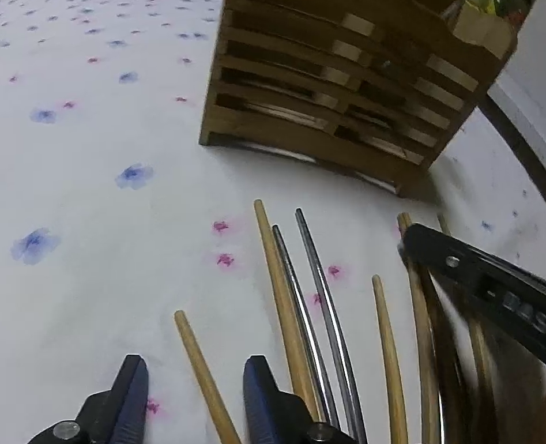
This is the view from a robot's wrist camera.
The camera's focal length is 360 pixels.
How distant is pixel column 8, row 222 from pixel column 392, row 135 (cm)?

Close to 20.1 centimeters.

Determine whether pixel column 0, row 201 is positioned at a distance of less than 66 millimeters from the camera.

no

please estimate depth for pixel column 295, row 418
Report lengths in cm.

I'd estimate 8.4 centimeters.

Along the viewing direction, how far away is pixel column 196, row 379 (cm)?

Approximately 11.5 centimeters.

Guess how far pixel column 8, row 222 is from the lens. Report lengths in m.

Somewhere near 0.123 meters.

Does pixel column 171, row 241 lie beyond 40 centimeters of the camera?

no

